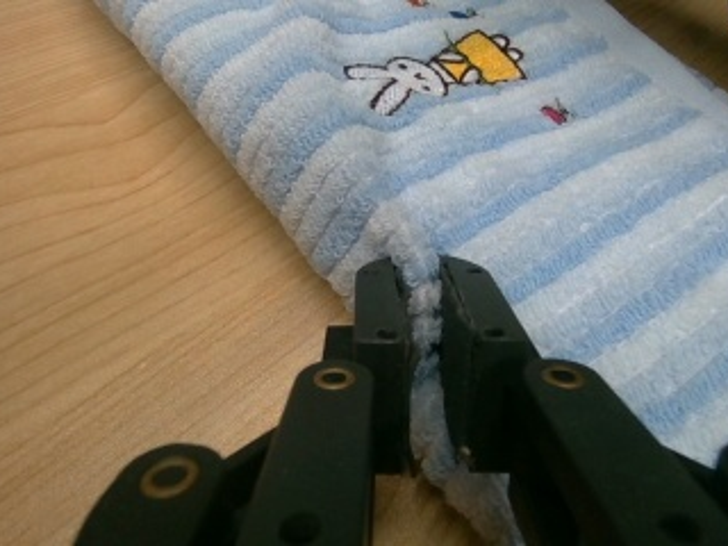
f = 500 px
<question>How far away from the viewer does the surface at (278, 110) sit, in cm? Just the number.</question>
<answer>10.4</answer>
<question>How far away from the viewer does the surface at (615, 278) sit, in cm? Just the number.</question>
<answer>10.4</answer>
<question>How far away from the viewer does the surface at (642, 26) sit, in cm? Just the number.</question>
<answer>19.0</answer>
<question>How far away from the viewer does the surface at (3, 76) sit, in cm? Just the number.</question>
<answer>14.9</answer>
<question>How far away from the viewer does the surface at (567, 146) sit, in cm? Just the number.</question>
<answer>13.0</answer>
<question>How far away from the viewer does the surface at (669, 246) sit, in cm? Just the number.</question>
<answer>11.2</answer>
